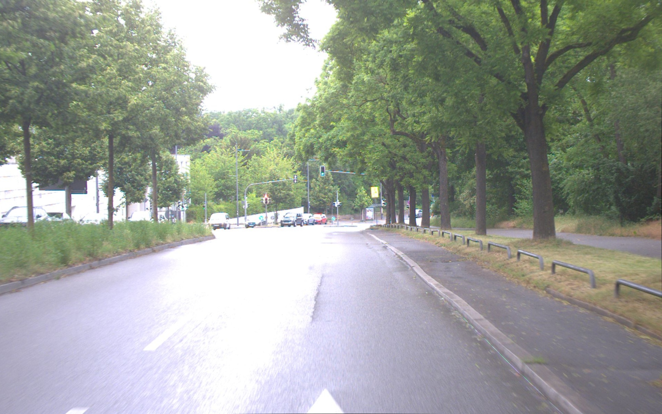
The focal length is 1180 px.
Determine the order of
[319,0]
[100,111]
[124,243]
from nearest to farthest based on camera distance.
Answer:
[319,0] → [124,243] → [100,111]

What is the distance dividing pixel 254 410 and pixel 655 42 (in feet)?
76.3

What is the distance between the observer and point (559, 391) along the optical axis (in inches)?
328

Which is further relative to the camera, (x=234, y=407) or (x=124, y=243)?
(x=124, y=243)

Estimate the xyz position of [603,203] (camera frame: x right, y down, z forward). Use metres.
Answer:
(11.12, 0.02, 47.85)

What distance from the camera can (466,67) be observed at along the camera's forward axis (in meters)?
25.7

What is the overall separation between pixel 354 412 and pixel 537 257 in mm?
13934

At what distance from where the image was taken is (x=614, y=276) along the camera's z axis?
16516mm

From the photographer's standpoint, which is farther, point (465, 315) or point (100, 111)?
point (100, 111)

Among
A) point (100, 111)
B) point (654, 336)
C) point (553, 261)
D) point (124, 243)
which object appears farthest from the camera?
point (100, 111)

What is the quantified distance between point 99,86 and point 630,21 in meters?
11.8

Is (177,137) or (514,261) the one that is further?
(177,137)

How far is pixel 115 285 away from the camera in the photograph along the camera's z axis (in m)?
19.2

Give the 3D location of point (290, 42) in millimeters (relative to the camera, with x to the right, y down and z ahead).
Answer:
(-772, -3247, 24103)

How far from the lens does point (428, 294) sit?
17.2 metres

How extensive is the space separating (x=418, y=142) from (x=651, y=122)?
29610 mm

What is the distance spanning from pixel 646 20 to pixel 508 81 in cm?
330

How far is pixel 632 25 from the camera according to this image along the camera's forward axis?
84.7ft

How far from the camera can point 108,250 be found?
84.0ft

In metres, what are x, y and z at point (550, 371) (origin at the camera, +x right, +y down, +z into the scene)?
(1.73, 1.30, 9.18)

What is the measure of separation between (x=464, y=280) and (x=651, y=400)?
469 inches

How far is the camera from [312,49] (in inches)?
942

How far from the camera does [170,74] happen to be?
1328 inches
